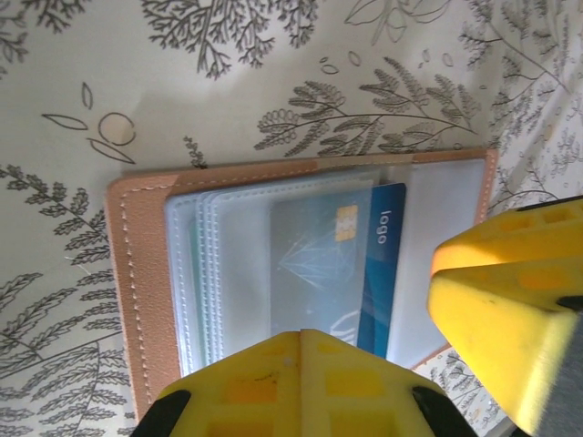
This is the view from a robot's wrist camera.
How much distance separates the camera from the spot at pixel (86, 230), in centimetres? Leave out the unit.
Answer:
8.1
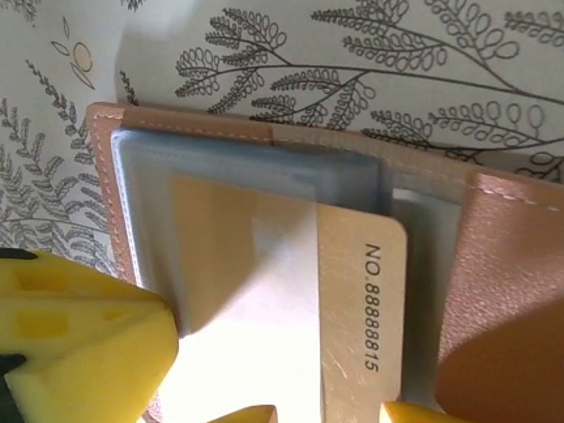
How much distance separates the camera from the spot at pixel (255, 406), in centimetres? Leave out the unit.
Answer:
8.7
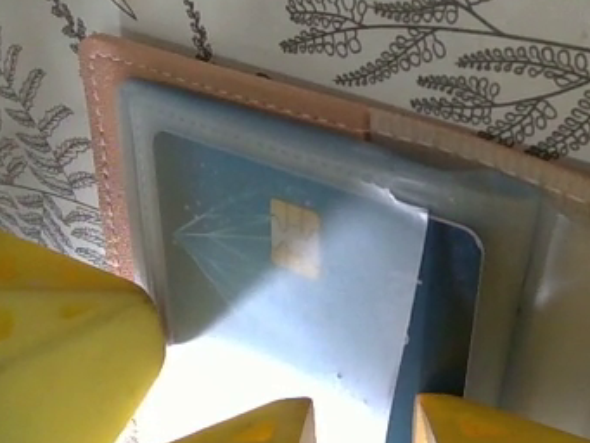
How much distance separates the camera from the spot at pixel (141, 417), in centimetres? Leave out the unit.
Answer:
16.7
